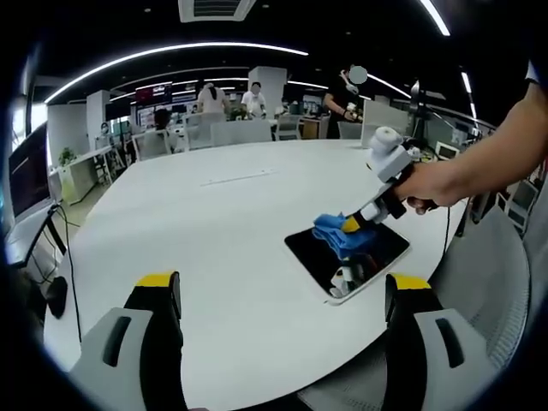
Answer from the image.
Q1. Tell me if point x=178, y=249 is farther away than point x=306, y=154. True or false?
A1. False.

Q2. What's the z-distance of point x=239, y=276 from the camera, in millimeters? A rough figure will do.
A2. 273 millimeters.

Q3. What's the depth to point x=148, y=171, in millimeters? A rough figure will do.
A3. 797 millimeters.

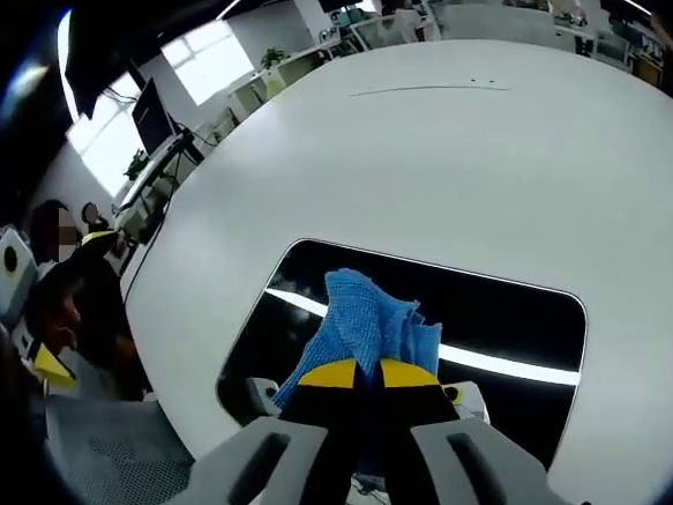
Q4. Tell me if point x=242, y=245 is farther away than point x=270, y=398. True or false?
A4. True.

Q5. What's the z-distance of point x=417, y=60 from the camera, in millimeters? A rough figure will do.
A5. 479 millimeters.

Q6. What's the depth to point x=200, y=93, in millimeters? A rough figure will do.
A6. 3307 millimeters.

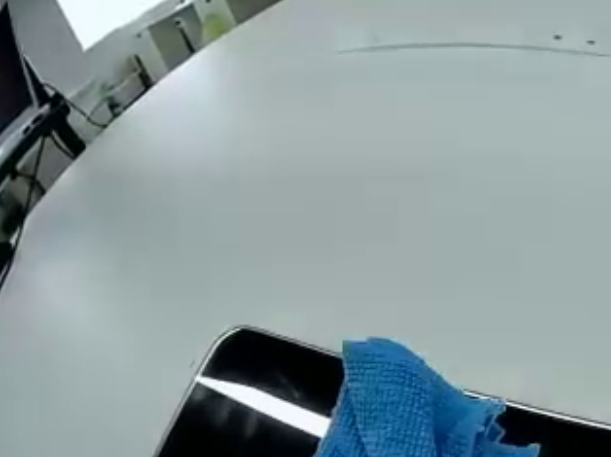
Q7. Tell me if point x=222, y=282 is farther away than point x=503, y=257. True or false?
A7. True.

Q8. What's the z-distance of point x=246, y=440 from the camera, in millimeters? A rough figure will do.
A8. 151 millimeters.

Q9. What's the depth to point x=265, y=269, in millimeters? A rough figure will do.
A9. 226 millimeters.

